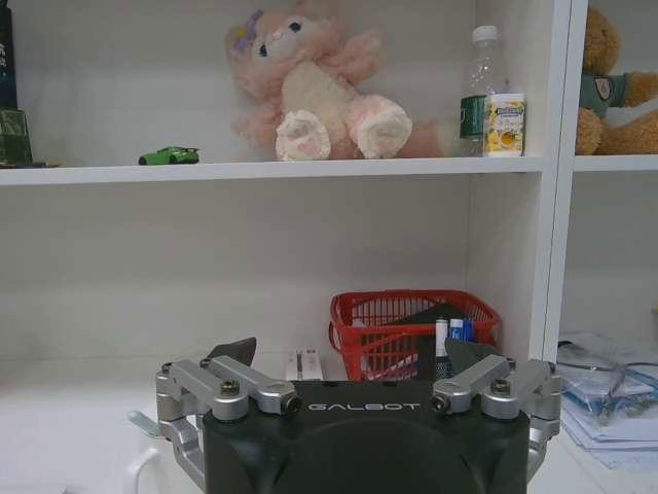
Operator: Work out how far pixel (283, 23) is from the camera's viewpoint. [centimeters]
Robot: It's about 57.6 cm away.
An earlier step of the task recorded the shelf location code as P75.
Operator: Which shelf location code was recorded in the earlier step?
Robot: The recorded shelf location code was P75.
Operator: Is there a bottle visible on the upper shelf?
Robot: Yes, there is.
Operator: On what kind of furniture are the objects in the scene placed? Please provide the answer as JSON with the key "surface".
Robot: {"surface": "white shelving unit"}
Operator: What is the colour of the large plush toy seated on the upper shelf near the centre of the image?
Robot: Pale pink and cream
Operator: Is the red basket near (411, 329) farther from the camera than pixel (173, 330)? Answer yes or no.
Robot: No.
